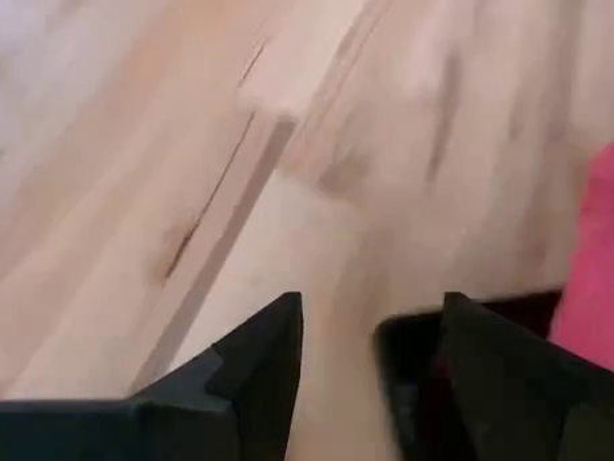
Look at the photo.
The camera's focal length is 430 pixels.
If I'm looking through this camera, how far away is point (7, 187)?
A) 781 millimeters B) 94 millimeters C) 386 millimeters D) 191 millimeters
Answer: D)
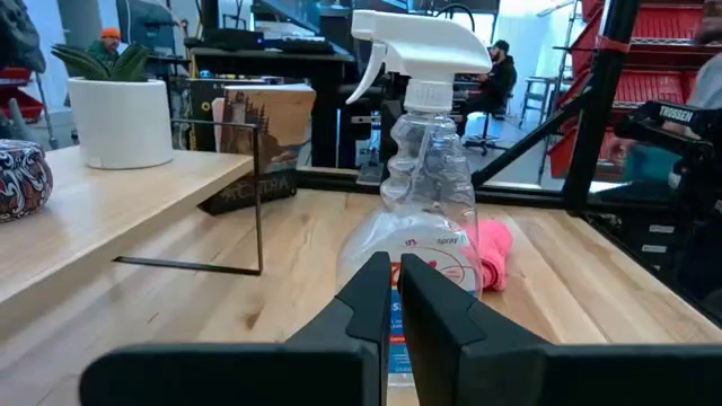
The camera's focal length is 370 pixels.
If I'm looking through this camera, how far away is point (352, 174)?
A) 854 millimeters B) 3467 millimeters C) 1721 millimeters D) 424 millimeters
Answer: A)
